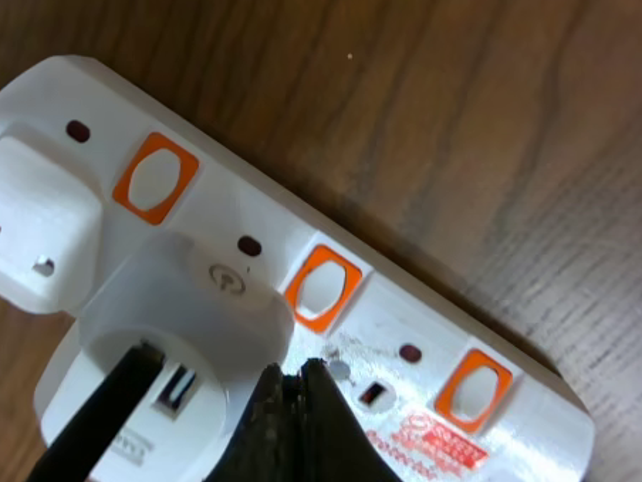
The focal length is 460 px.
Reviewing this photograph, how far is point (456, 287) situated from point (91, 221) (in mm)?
110

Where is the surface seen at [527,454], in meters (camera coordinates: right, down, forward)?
(0.059, 0.061, 0.138)

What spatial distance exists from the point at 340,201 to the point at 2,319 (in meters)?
0.14

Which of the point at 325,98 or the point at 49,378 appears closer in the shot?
the point at 49,378

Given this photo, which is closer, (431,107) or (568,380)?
(431,107)

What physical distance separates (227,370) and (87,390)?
3.3cm

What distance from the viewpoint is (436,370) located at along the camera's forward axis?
0.13m

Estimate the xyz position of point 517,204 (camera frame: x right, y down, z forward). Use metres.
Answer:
(0.057, -0.011, 0.140)

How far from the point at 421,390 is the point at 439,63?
0.298ft

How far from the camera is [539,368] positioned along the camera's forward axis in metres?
0.15

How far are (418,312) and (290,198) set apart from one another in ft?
0.16

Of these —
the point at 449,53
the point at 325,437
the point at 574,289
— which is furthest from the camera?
the point at 574,289

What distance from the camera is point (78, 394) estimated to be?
0.10m

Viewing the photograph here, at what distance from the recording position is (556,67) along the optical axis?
0.419 feet

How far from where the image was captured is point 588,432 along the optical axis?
142mm

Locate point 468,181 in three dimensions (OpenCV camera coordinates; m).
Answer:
(0.043, -0.018, 0.139)

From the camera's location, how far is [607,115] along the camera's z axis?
0.13m

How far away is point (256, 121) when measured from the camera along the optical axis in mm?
136

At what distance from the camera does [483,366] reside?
13.6 cm

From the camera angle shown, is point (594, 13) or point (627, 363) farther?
point (627, 363)

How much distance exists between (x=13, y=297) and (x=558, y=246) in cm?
16.3

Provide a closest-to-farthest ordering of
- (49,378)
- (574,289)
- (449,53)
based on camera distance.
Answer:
1. (49,378)
2. (449,53)
3. (574,289)

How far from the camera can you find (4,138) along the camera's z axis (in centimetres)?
11.2
